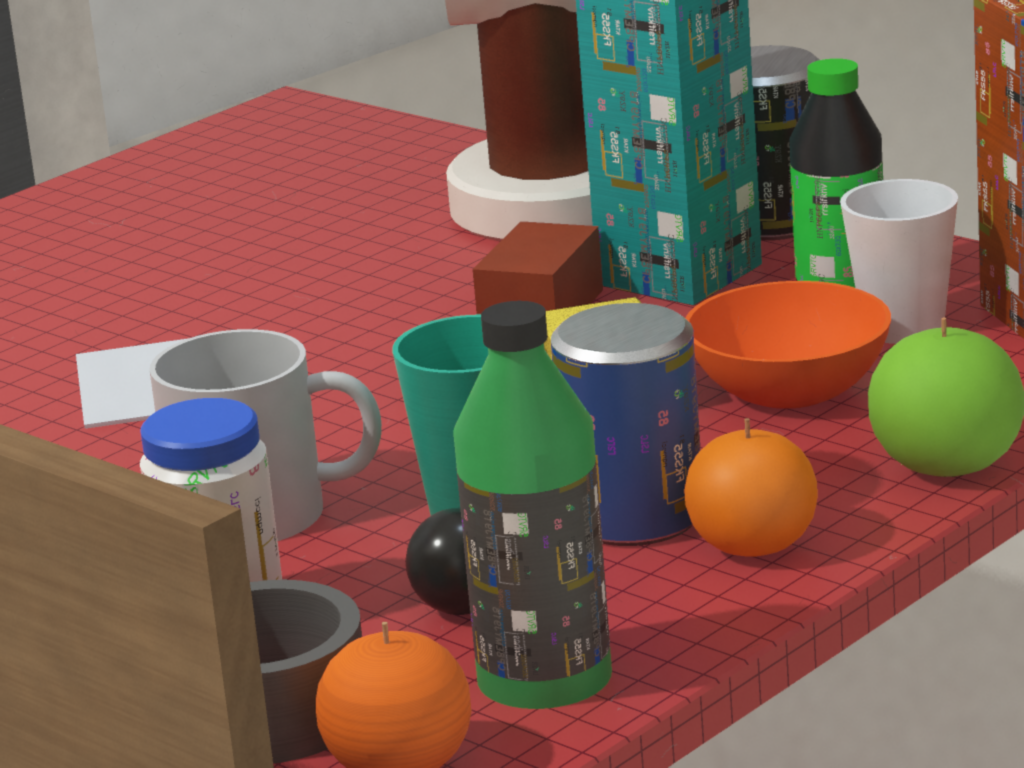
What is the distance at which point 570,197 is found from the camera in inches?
80.41

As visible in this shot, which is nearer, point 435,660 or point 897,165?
point 435,660

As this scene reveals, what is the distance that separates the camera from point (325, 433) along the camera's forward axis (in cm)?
180.9

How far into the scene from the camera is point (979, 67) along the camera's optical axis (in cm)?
183.7

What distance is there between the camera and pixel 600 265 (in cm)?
196.7

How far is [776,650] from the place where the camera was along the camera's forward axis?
154.0 cm

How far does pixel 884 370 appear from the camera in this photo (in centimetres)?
167.3

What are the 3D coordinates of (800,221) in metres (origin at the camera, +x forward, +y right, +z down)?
(1.901, 0.174, -0.098)

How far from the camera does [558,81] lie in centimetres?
204.1

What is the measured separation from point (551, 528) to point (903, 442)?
0.279m

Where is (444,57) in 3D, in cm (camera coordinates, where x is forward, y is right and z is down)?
(460.8, -9.9, -47.7)

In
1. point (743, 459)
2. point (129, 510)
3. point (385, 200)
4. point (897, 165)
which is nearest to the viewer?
point (129, 510)

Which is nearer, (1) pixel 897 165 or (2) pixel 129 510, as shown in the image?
(2) pixel 129 510

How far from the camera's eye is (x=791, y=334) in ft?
6.055

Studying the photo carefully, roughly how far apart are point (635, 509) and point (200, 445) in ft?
0.781

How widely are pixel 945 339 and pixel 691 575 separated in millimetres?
192

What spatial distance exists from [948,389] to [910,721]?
1152 mm
